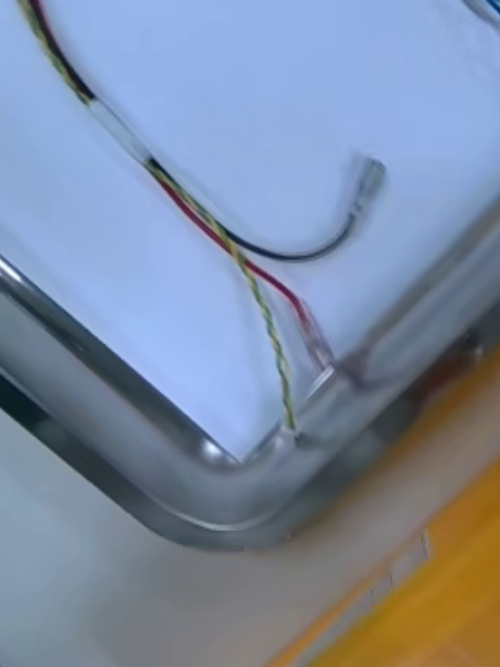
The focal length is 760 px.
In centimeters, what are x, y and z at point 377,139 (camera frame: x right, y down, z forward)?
(3.7, -5.7, 21.9)

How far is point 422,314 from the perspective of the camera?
229 mm

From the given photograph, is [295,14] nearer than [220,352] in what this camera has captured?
Yes

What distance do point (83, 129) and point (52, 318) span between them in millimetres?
62

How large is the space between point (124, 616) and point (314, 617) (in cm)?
7.3

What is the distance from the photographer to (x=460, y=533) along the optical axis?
190 mm

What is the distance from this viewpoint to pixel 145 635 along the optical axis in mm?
293

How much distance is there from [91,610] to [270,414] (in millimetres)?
113

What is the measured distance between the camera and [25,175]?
24.2 cm

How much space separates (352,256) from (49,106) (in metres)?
0.10

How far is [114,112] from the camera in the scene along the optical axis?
23.1cm

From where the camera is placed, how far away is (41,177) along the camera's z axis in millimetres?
242

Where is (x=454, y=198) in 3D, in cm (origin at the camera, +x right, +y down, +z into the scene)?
(6.0, -4.0, 22.0)

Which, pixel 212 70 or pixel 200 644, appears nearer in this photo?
pixel 212 70

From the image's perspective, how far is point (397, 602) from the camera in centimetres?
19.3

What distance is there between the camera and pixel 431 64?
0.690 feet

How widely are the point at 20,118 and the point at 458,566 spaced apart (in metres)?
0.18

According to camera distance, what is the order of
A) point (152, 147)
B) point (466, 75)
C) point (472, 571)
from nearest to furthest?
point (472, 571), point (466, 75), point (152, 147)

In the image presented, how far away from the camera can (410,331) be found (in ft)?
0.76

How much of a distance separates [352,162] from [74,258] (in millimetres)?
94

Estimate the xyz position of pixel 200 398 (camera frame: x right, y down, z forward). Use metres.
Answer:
(-0.016, 0.022, 0.255)

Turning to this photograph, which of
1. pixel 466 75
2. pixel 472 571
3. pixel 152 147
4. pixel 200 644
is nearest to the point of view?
pixel 472 571
